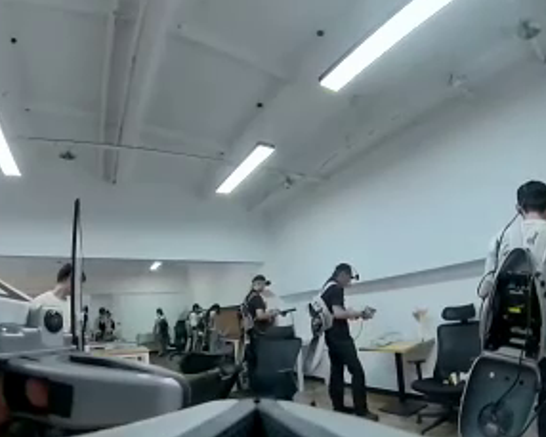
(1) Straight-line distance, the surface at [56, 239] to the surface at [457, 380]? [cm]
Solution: Approximately 522.2 centimetres.
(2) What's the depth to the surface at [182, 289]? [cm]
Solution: Approximately 510.7 centimetres.
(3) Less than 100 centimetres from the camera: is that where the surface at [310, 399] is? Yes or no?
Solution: No.
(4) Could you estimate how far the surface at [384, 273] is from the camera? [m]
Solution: Approximately 3.292 metres.
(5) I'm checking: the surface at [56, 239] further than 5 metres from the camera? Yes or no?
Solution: No.
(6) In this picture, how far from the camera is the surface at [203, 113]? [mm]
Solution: Approximately 3423 millimetres.
